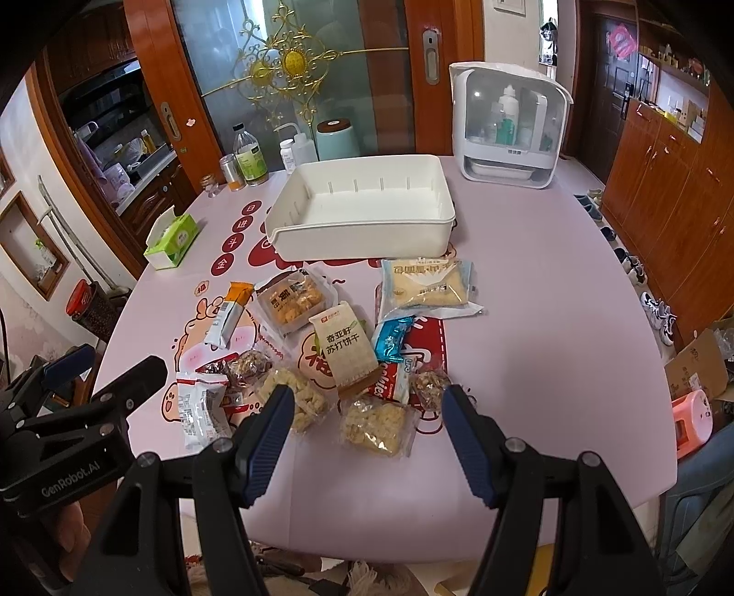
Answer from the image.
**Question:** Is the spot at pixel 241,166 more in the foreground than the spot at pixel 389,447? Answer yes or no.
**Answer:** No

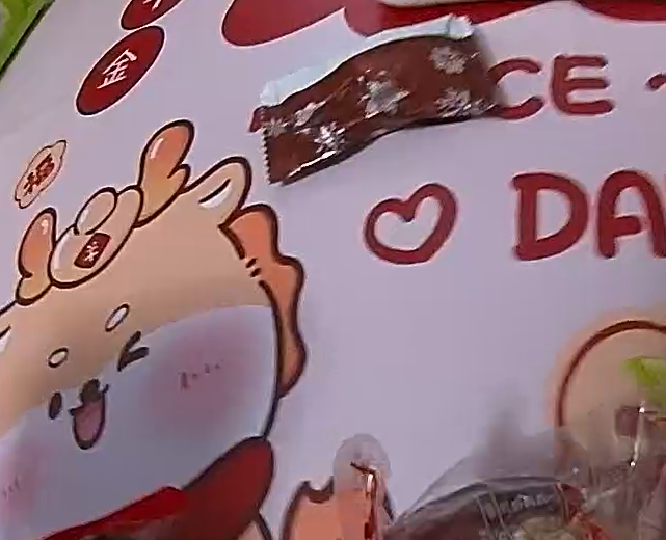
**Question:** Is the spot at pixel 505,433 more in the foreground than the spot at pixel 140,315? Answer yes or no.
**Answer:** Yes

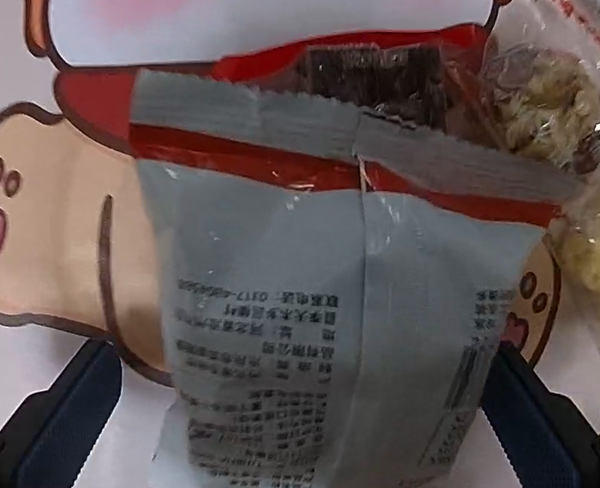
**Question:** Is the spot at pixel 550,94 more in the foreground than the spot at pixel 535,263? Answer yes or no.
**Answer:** Yes

